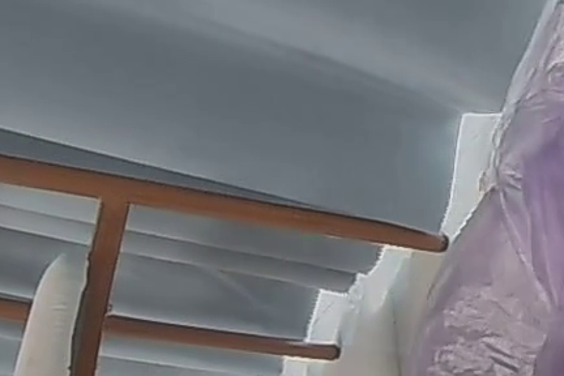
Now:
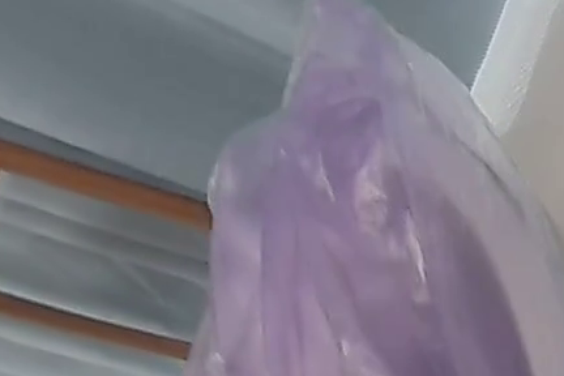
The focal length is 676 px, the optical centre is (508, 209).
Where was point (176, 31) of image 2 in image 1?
[274, 64]
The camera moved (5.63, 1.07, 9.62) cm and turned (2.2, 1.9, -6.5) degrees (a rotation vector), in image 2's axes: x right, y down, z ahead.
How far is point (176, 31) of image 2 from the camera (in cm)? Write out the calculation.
Match in image 1: (274, 64)
Lens distortion: too large to triangulate
Estimated depth ≈ 57.5 cm
